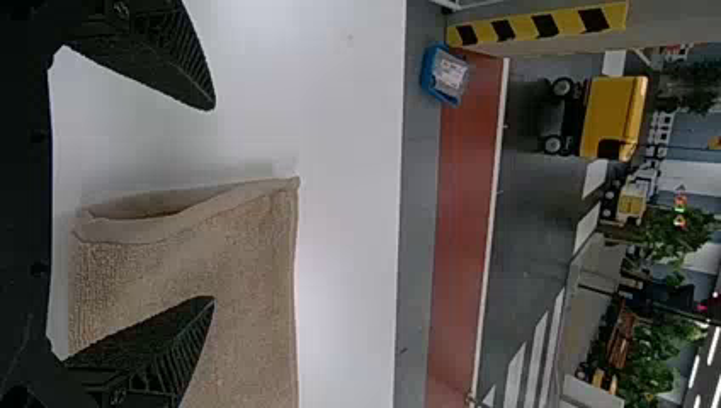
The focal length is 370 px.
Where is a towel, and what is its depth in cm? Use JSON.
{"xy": [247, 281], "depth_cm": 30.1}
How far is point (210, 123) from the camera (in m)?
0.271
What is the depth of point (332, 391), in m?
0.426
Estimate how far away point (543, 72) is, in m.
3.325
